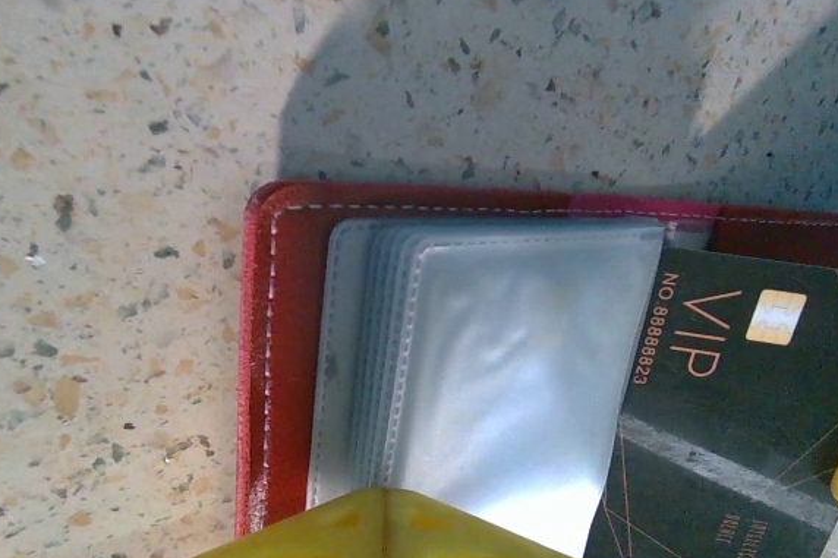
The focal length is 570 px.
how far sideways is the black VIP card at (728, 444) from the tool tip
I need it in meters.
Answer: right 0.071
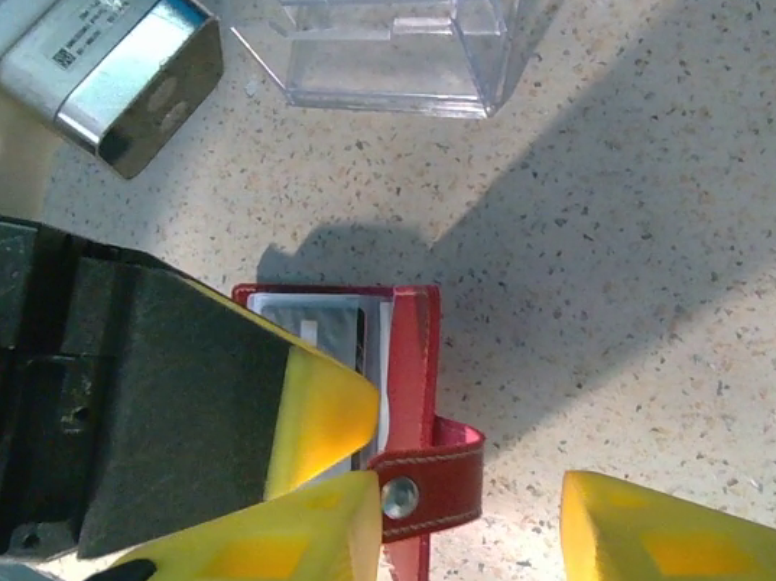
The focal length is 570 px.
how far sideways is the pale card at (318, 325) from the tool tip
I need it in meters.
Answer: left 0.063
